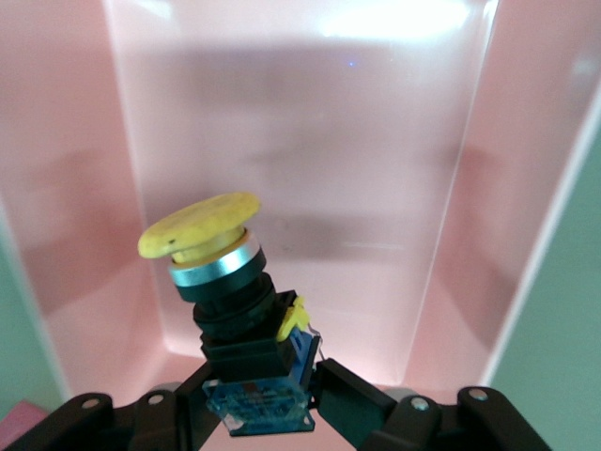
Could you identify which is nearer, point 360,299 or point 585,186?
point 585,186

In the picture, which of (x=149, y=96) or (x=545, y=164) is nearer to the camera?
(x=545, y=164)

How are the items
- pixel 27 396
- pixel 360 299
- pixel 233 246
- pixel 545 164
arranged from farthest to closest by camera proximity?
pixel 27 396
pixel 360 299
pixel 545 164
pixel 233 246

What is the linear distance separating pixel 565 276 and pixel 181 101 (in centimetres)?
27.5

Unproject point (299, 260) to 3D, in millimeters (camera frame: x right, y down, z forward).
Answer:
(-3, 25, 266)

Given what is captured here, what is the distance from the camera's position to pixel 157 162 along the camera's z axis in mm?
248

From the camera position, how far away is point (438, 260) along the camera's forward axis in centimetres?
24.0

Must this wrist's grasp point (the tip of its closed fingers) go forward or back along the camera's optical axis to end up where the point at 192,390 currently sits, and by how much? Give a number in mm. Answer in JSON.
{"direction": "back", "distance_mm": 38}

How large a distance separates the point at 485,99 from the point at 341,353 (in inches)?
8.45

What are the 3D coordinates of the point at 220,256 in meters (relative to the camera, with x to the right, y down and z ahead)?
(-0.023, 0.008, 0.100)

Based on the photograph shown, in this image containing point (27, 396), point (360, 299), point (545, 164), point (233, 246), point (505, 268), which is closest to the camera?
point (233, 246)

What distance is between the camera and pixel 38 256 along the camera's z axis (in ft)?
0.65

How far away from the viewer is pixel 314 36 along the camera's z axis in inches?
7.79

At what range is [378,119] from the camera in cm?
21.2

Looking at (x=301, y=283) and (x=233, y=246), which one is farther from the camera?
(x=301, y=283)

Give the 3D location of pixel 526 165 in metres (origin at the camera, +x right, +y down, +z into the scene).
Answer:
(0.095, -0.026, 0.154)

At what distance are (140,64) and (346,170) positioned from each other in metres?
0.14

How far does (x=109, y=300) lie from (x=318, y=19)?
232 mm

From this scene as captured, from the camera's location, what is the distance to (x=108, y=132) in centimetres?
23.5

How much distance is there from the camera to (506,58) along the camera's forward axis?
16.6 cm

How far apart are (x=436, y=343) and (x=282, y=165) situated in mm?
155

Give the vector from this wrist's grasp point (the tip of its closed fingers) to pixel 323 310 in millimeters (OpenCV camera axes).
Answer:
(27, 5, 120)

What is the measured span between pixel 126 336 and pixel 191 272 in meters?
0.23

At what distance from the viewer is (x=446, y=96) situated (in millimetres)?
200

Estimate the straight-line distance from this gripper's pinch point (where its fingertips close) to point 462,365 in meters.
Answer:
0.11

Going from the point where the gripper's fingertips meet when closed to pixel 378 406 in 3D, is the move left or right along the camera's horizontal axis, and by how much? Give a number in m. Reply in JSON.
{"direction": "right", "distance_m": 0.034}

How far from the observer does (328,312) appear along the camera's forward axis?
0.28m
